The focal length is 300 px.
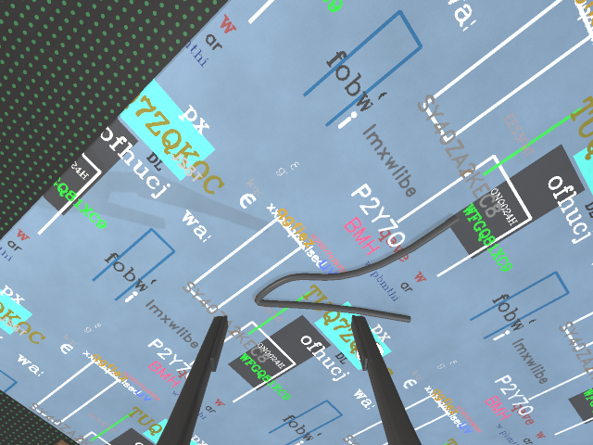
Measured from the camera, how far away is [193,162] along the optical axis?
0.730 ft

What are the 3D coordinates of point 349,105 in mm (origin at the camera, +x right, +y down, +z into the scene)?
(37, -81, 206)

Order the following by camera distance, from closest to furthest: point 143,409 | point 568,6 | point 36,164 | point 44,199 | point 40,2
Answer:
point 568,6
point 44,199
point 143,409
point 40,2
point 36,164

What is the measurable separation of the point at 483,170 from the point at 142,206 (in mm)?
261

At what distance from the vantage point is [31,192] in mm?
1006

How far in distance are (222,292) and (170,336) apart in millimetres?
72

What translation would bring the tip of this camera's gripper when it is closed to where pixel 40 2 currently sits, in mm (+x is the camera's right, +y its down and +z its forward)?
(-704, -662, 657)

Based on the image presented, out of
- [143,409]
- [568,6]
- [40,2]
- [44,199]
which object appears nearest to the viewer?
[568,6]

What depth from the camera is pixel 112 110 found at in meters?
0.91

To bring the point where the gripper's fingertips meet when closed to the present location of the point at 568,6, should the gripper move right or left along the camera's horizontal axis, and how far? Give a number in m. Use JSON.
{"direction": "right", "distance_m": 0.172}

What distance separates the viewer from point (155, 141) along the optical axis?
218 millimetres

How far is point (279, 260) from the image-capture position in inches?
9.76

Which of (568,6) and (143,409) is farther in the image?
(143,409)

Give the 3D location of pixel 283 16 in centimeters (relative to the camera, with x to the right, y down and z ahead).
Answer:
(-0.9, -13.2, 19.0)

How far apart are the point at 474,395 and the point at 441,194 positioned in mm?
212

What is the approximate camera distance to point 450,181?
22.2 cm

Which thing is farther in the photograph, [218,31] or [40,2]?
[40,2]

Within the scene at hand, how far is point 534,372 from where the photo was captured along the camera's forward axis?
0.919 ft

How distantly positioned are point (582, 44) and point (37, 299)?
46.2 cm

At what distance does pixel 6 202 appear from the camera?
1.02 meters

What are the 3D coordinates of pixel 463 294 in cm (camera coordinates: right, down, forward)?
(14.3, 6.1, 25.4)

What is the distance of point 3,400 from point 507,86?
6.744 feet

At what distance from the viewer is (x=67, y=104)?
0.91m

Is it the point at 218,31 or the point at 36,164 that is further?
the point at 36,164

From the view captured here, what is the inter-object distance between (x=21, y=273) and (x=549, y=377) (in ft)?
1.61

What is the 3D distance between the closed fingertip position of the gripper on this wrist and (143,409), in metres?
0.26

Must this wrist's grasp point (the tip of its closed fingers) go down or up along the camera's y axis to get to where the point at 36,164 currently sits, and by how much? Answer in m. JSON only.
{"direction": "up", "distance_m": 0.244}
